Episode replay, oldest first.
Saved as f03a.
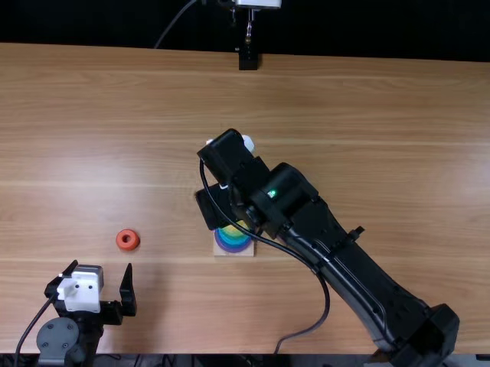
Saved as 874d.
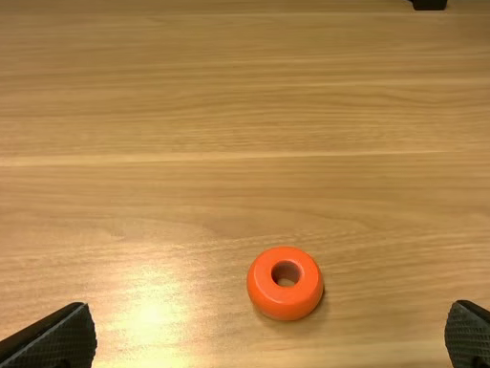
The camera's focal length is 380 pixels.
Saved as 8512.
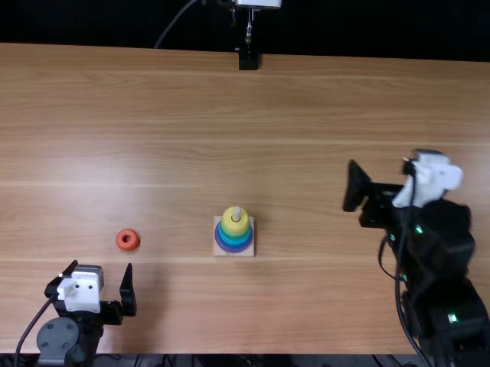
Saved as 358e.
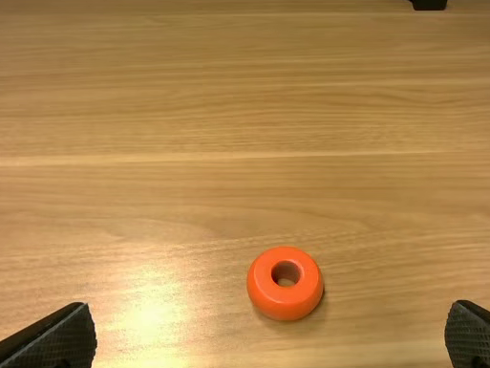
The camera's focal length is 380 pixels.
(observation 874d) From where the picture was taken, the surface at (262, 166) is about 297mm away.
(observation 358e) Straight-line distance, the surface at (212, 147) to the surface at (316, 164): 87mm.
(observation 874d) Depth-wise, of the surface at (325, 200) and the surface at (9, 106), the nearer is the surface at (325, 200).
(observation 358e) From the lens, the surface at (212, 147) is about 314mm away.
